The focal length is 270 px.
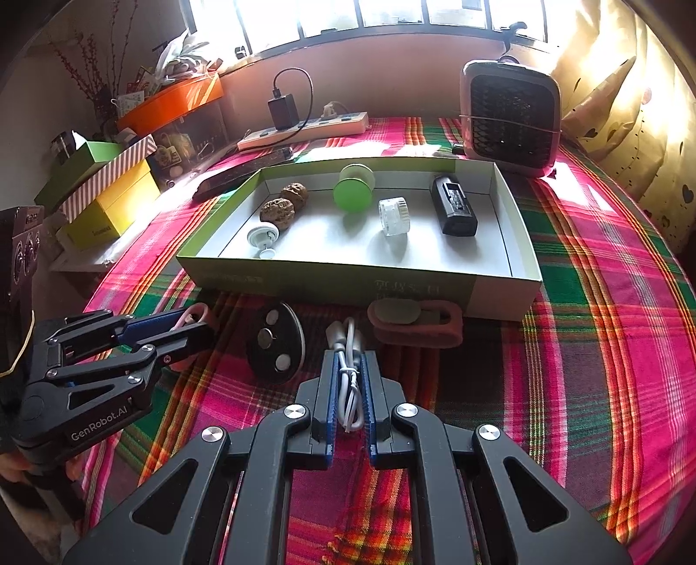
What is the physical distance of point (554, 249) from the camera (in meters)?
0.17

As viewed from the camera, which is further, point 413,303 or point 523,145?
point 523,145

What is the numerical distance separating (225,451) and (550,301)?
18.9 centimetres

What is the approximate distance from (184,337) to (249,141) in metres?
0.45

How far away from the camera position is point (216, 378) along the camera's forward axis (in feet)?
0.48

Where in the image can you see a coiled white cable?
[348, 370]

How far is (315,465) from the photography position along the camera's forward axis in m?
0.07

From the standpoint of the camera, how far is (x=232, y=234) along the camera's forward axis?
0.777 feet

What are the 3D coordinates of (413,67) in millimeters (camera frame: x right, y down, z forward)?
(141, -469, 399)

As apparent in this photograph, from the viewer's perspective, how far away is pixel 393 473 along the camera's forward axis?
0.327ft

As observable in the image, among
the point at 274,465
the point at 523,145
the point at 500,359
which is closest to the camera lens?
the point at 274,465

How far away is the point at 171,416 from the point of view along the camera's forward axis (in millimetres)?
132

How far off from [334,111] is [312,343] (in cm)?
46.2

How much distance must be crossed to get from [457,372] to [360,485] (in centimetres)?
7.4

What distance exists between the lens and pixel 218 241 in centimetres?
22.0

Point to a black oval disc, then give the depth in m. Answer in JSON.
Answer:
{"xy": [276, 343], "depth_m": 0.134}

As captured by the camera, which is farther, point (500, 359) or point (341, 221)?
point (341, 221)

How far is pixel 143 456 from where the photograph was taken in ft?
0.37

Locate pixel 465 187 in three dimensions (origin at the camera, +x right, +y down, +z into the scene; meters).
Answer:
(0.113, -0.098, 0.221)

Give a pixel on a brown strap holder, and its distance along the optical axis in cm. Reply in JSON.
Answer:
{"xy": [416, 324], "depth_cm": 12.6}
